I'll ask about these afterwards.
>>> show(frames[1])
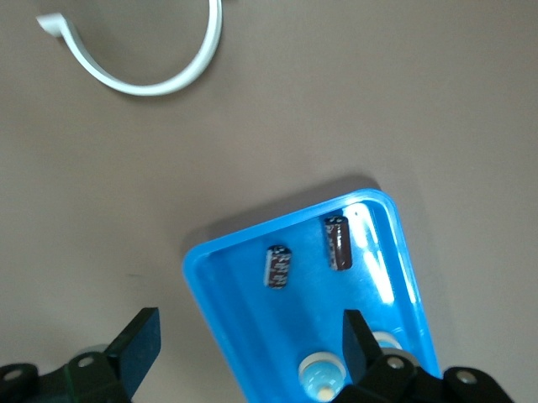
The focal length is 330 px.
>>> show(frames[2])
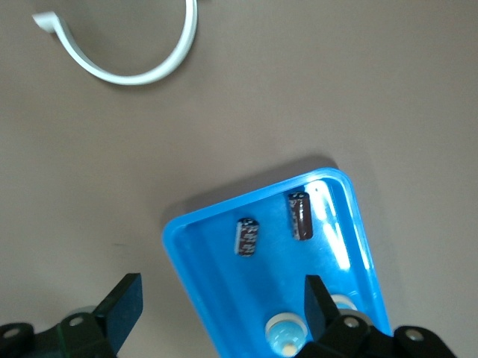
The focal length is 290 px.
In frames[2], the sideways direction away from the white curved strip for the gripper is right.
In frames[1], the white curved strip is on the left.
